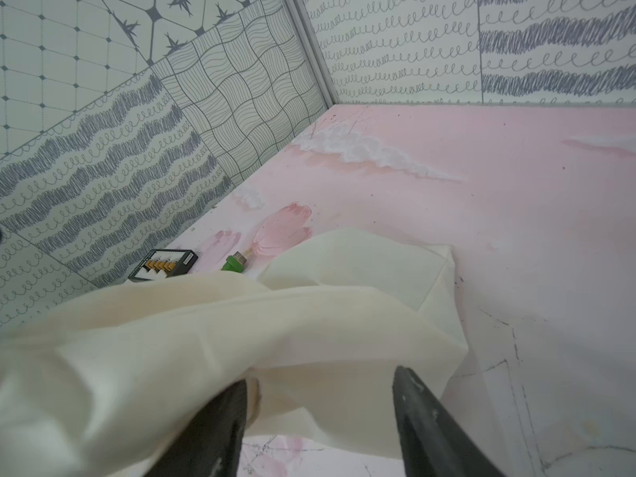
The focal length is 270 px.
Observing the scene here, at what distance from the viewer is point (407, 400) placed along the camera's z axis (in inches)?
3.13

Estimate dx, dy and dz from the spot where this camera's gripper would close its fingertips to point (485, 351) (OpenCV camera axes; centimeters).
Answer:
(12.6, 3.0, 10.6)

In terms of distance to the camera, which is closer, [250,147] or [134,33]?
[134,33]

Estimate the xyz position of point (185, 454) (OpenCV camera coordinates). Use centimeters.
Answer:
(-3.0, 4.6, 6.2)

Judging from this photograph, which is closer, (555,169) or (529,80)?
(555,169)

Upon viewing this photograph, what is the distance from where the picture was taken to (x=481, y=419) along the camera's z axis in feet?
0.59

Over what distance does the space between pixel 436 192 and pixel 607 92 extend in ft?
0.76

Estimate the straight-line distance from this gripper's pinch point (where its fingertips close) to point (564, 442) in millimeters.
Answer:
167

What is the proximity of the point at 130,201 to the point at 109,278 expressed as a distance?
165mm

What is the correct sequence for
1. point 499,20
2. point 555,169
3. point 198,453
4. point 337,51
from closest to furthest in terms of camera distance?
point 198,453 < point 555,169 < point 499,20 < point 337,51

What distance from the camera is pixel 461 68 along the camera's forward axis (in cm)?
42.6

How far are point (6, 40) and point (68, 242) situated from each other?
0.31 m

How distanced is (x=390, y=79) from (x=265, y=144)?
325 mm

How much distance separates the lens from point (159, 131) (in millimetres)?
540

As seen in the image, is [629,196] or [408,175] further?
[408,175]

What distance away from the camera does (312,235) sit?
0.38 m

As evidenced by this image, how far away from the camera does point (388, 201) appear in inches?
14.06

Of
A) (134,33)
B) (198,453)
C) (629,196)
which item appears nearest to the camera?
(198,453)

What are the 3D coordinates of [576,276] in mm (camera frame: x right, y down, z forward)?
(201, 27, 208)

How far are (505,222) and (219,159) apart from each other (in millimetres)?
574

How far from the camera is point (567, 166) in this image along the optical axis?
27.3 cm

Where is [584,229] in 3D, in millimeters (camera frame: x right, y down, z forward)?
(227, -7, 227)

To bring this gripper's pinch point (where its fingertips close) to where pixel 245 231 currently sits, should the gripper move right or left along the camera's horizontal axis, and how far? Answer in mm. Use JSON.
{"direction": "left", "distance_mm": 127}

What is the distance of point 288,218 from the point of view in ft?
1.43

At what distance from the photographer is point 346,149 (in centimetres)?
50.2

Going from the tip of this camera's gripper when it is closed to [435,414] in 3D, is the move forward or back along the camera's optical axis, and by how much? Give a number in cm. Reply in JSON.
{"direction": "back", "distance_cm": 2.3}

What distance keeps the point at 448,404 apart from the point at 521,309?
90 millimetres
